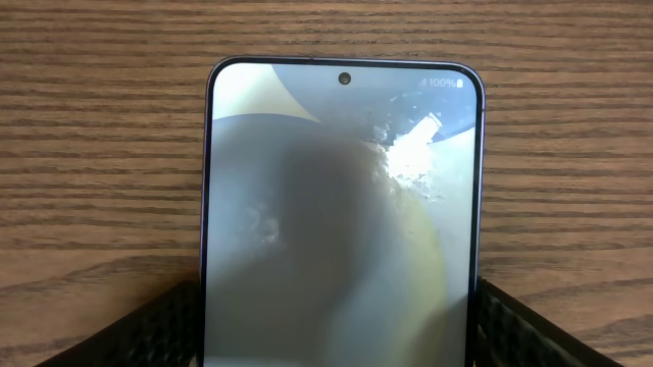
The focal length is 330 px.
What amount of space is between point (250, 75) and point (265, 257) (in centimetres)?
4.9

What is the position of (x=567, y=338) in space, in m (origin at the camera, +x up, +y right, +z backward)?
(-0.030, 0.046, -0.063)

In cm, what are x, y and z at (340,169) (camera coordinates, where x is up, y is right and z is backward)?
(0.4, 0.3, -8.8)

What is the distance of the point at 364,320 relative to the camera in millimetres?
89

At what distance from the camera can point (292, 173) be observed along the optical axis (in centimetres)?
8.9

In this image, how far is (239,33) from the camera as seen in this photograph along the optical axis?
0.097 m

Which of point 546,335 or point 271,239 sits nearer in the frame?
point 546,335

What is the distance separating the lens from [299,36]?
9.7 centimetres

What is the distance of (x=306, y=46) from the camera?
0.317ft

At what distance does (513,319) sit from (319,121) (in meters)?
0.066

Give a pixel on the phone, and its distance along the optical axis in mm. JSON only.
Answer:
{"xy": [342, 204], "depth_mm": 88}

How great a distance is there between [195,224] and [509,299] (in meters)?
0.086

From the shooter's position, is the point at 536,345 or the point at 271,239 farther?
the point at 271,239

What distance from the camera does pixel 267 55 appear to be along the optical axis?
0.094 meters

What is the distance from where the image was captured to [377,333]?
8.9cm

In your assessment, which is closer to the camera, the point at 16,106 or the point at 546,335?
the point at 546,335

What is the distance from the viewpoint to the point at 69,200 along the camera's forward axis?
97mm

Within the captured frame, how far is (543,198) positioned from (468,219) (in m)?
0.026
